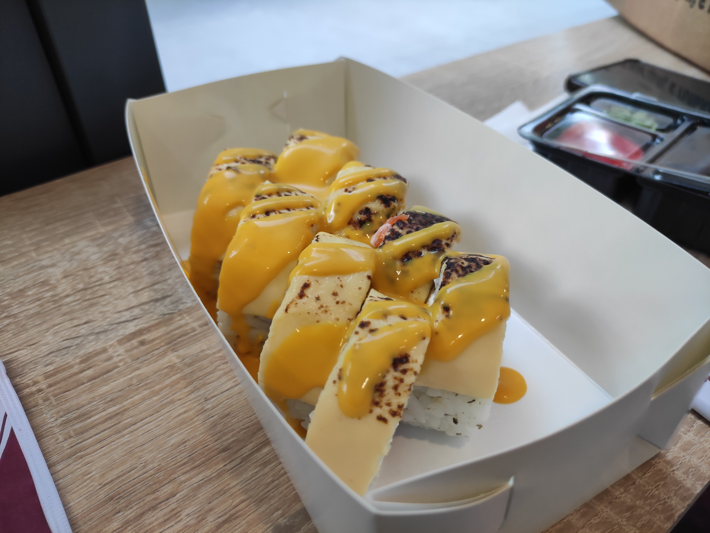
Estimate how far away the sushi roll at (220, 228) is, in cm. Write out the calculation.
Edges: (274, 153), (211, 316)
True size: about 6.8 cm
Size in pixels = sqrt((274 - 211)^2 + (316 - 153)^2) = 175 px
Focal length: about 510 px
Distance = focal length * true size / size in pixels = 510 * 6.8 / 175 = 19.8 cm
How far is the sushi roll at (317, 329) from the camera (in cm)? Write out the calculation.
Edges: (348, 239), (275, 401)
True size: about 5.7 cm
Size in pixels = sqrt((348 - 275)^2 + (401 - 239)^2) = 178 px
Distance = focal length * true size / size in pixels = 510 * 5.7 / 178 = 16.3 cm
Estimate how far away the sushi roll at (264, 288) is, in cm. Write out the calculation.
Edges: (307, 193), (239, 357)
True size: about 6.3 cm
Size in pixels = sqrt((307 - 239)^2 + (357 - 193)^2) = 178 px
Distance = focal length * true size / size in pixels = 510 * 6.3 / 178 = 18.1 cm
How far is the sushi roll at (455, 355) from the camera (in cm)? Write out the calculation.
Edges: (488, 254), (447, 434)
True size: about 5.8 cm
Size in pixels = sqrt((488 - 447)^2 + (434 - 254)^2) = 185 px
Distance = focal length * true size / size in pixels = 510 * 5.8 / 185 = 16.0 cm
